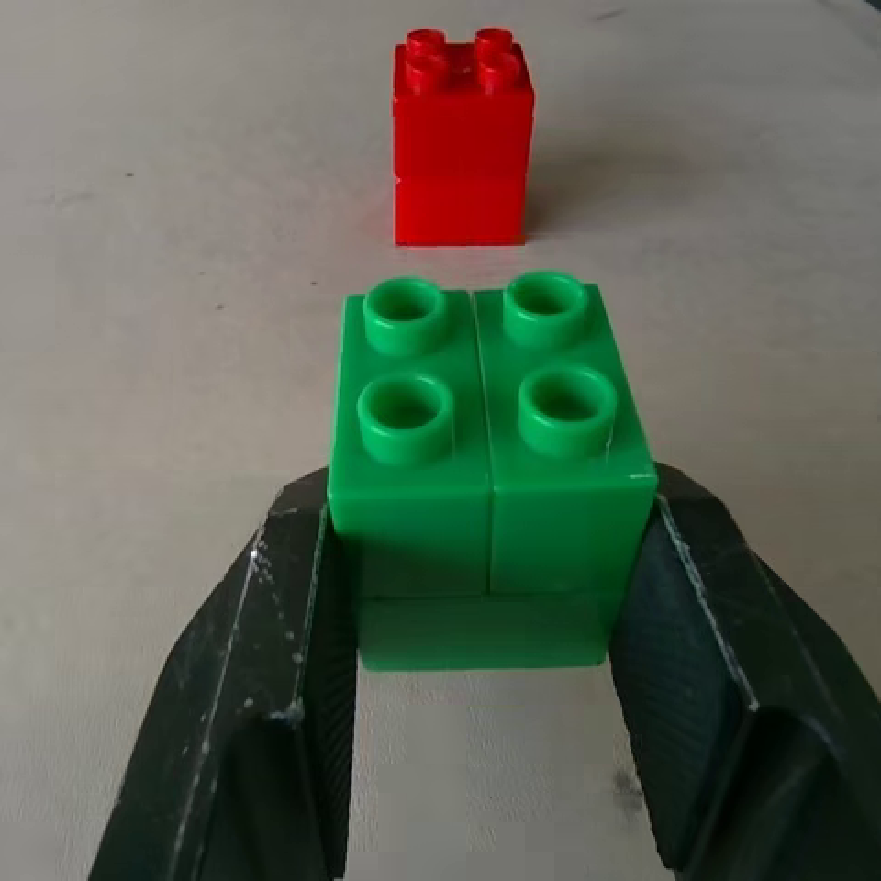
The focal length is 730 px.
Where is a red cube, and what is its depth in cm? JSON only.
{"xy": [459, 134], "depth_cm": 16.8}
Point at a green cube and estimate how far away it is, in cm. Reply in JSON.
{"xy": [483, 452], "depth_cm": 7.4}
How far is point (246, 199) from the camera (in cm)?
20.0
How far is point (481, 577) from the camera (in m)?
0.080
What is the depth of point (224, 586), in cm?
6.9
